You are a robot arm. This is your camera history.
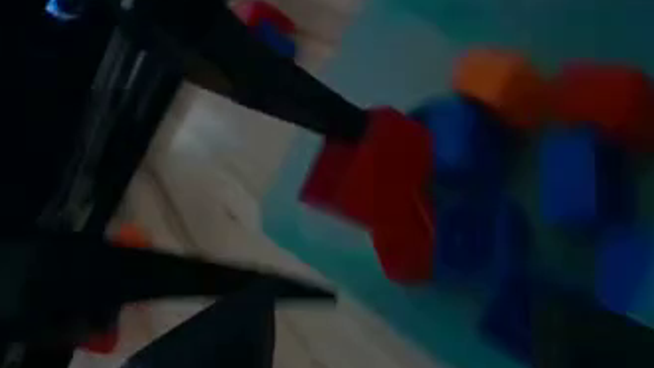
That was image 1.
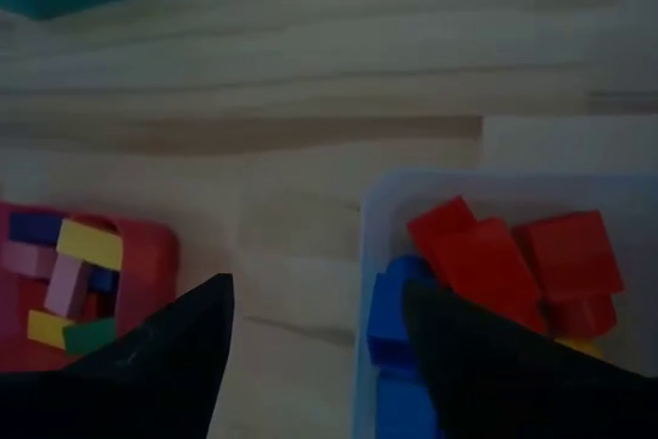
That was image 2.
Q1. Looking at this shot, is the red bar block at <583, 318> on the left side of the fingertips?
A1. no

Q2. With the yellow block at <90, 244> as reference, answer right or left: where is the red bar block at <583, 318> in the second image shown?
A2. right

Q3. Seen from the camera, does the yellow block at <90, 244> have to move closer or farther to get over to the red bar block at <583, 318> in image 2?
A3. closer

